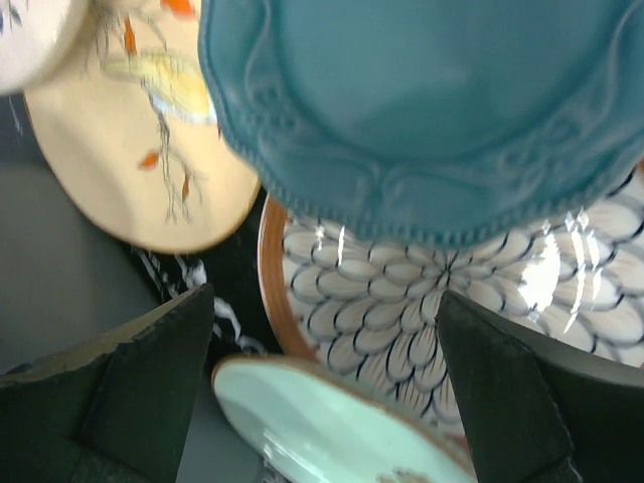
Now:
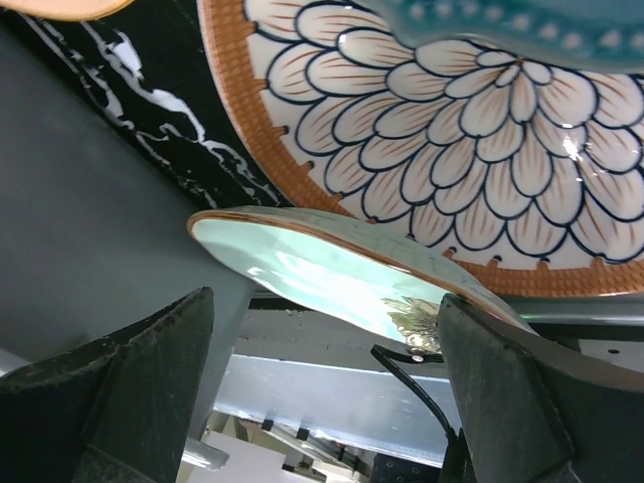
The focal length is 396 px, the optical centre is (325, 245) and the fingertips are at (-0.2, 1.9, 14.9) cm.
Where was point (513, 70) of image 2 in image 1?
[445, 279]
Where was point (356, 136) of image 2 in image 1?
[350, 328]
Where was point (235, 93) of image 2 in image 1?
[271, 291]
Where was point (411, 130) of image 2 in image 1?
[388, 323]
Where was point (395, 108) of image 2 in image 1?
[376, 307]
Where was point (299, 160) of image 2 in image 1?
[309, 343]
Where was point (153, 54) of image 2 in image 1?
[217, 276]
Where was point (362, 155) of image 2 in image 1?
[356, 342]
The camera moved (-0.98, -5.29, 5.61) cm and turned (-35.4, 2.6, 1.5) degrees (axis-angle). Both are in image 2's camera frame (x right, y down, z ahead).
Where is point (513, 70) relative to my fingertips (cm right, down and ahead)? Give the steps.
In image 1: (445, 279)
Lens distortion: small
With the camera's turn undone = (445, 279) rotated by (35.4, -2.6, -1.5) degrees = (440, 10)
Shift in x = 440 - 513 = -73 px
Pixels from centre = 440 - 325 = 115 px
Depth = (focal length · move right - pixels from centre · move ahead) / shift = (396 · (-0.98) - 115 · 5.61) / (-73) = (-388.08 - 645.15) / (-73) = -1033.23 / (-73) = 14.2 cm
Right of the camera = (x - centre x) · depth / focal length = (513 - 325) · 14.2 / 396 = 6.7 cm
Down from the camera = (y - centre y) · depth / focal length = (70 - 245) · 14.2 / 396 = -6.3 cm
From the fingertips = (right, down, depth) - fingertips = (6.7, -6.3, 14.2) - (-0.2, 1.9, 14.9) = (6.9, -8.2, -0.7) cm
Between the fingers? no
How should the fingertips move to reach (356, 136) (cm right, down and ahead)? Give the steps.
In image 1: (350, 328)
Lens distortion: small
With the camera's turn undone = (350, 328) rotated by (35.4, -2.6, -1.5) degrees = (331, 72)
Shift in y = 72 - 136 = -64 px
Pixels from centre = 72 - 245 = -173 px
Depth = (focal length · move down - pixels from centre · move ahead) / shift = (396 · (-5.29) - (-173) · 5.61) / (-64) = (-2094.84 - (-970.53)) / (-64) = -1124.31 / (-64) = 17.6 cm
Right of the camera = (x - centre x) · depth / focal length = (356 - 325) · 17.6 / 396 = 1.4 cm
Down from the camera = (y - centre y) · depth / focal length = (136 - 245) · 17.6 / 396 = -4.8 cm
From the fingertips = (right, down, depth) - fingertips = (1.4, -4.8, 17.6) - (-0.2, 1.9, 14.9) = (1.6, -6.7, 2.7) cm
Between the fingers? no
